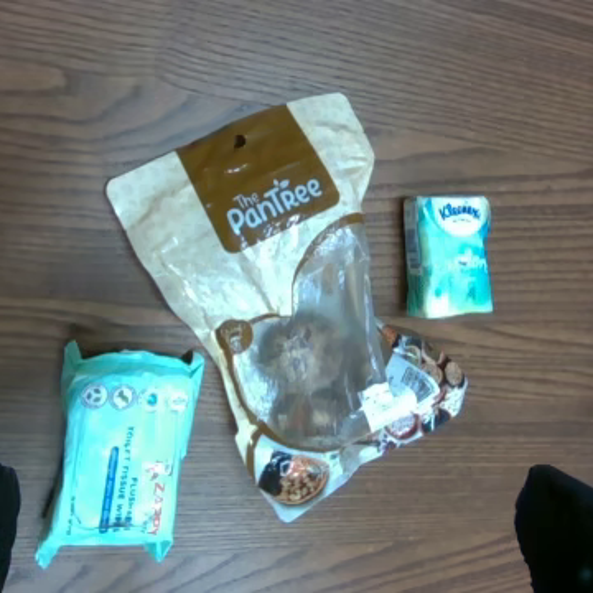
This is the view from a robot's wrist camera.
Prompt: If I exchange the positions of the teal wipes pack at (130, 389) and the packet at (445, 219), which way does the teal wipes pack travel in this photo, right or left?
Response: right

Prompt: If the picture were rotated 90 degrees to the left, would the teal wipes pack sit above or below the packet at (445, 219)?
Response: below

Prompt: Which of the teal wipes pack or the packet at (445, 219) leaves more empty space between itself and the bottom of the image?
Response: the packet

